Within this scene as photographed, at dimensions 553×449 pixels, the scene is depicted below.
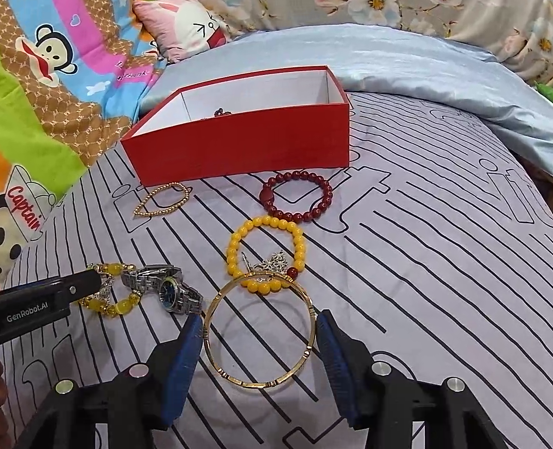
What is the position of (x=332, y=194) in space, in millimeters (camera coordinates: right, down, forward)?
(47, -25, 218)

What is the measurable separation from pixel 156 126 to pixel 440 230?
1.096 ft

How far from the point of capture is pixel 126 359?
0.139 m

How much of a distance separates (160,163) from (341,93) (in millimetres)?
196

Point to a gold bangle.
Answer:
(259, 334)

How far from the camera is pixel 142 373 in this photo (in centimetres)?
6.5

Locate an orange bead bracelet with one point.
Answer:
(265, 249)

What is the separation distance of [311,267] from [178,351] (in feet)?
0.367

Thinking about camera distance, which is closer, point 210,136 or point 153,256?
point 153,256

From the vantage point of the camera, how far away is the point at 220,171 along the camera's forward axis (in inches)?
10.24

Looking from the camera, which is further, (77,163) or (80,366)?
(77,163)

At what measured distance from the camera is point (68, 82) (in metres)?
0.407

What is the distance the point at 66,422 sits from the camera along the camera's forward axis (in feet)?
0.124

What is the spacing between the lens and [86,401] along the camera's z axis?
2.02 inches

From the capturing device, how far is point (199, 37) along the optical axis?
32.82 inches

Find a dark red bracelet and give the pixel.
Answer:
[298,197]

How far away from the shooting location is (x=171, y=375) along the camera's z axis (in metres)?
0.069

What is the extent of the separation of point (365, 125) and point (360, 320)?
0.253 metres

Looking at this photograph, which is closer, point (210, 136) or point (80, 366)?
point (80, 366)

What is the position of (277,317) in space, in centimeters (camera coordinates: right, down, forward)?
(0.1, 5.6, 15.4)
